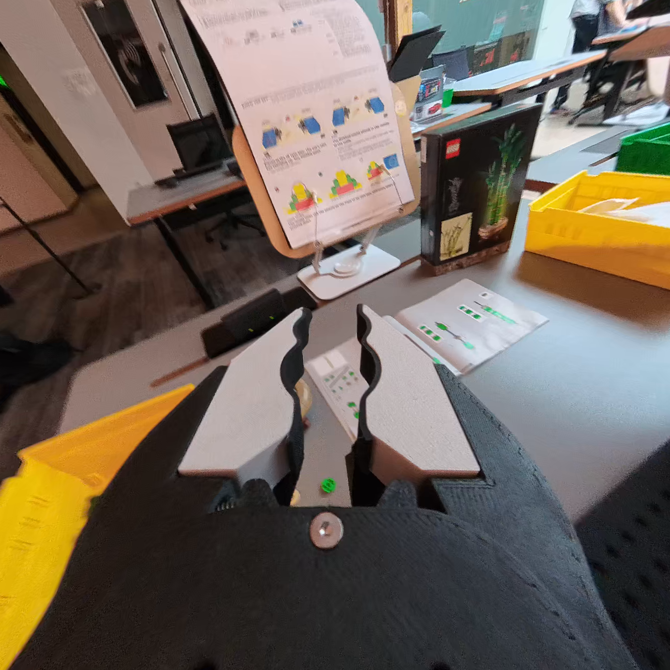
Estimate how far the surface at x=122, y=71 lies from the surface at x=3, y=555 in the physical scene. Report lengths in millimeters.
Approx. 4466 millimeters
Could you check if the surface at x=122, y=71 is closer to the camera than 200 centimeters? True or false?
False
